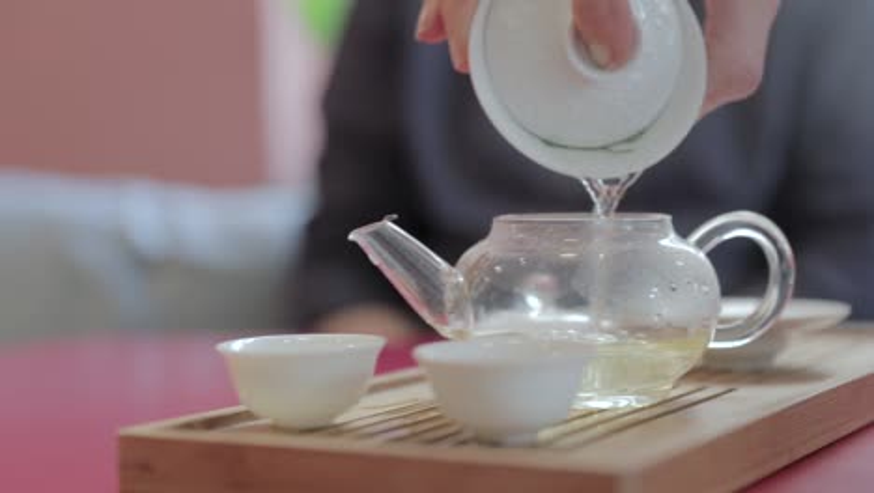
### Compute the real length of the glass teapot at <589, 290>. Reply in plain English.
The overall length of the glass teapot at <589, 290> works out to 162 millimetres.

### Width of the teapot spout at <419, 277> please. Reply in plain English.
The width across the teapot spout at <419, 277> works out to 19 millimetres.

